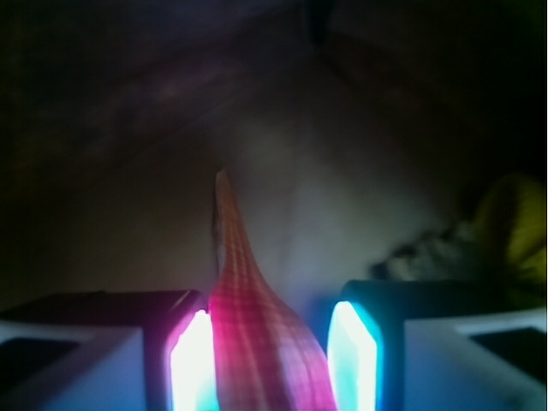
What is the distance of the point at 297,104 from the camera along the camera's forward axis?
0.280 feet

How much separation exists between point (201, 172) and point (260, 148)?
18 millimetres

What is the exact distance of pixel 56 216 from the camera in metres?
0.080

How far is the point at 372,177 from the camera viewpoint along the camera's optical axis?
3.13 inches

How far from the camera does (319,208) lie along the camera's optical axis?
0.078 metres

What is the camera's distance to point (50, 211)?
80 millimetres

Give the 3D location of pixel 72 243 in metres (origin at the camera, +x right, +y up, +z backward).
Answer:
(-0.054, -0.010, -0.078)

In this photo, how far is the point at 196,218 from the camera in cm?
7.8

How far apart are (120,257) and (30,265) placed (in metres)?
0.028

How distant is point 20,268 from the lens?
7.6 cm

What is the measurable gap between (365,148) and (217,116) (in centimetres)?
4.5

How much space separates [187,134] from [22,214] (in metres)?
0.055

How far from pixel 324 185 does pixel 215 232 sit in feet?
0.108

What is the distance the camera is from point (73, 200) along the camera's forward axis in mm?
81

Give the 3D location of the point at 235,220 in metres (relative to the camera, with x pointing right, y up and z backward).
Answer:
(-0.007, -0.003, -0.078)

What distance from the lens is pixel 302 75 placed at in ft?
0.287

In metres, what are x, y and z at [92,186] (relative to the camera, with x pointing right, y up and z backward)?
(-0.050, 0.007, -0.082)
